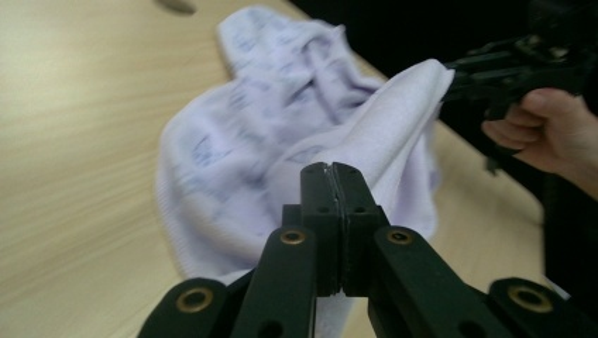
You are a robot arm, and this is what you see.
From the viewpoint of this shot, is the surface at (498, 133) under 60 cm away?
yep

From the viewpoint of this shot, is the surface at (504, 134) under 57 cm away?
yep

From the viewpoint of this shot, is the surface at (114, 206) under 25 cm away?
yep

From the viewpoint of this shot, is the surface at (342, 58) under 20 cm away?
nope

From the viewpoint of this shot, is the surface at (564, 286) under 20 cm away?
nope

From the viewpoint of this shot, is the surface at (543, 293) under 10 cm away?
yep

